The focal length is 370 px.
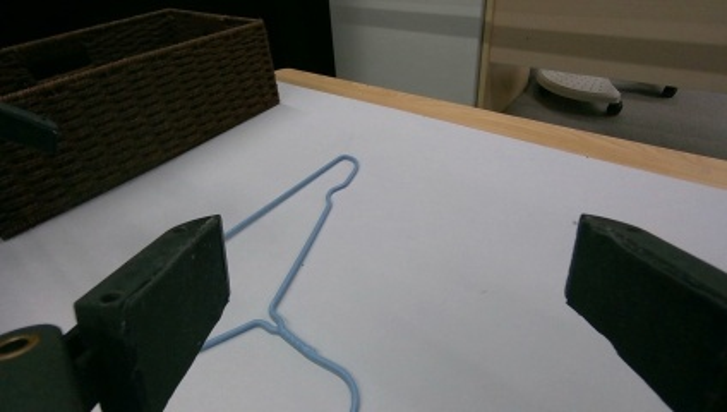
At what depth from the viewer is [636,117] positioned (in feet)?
5.064

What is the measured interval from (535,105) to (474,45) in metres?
0.523

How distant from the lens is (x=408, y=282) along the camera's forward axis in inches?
11.16

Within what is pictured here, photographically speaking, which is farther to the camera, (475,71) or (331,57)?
(331,57)

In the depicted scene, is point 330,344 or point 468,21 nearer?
point 330,344

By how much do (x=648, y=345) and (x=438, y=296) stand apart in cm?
20.3

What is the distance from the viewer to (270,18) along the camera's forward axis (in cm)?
134.4

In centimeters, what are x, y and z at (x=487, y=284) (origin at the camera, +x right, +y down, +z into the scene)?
(9.2, 5.8, 27.4)

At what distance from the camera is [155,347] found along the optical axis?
64 mm

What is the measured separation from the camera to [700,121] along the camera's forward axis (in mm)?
1478

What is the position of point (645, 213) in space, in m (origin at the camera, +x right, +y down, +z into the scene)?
(0.240, 0.007, 0.314)

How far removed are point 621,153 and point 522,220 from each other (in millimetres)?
182

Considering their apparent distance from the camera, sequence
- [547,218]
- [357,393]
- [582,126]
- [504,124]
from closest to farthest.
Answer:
[357,393], [547,218], [504,124], [582,126]

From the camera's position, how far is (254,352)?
249mm

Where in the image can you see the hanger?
[275,325]

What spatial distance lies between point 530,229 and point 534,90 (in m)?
1.782

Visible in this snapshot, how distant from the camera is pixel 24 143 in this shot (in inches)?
10.39

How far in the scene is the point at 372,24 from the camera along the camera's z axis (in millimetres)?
1536
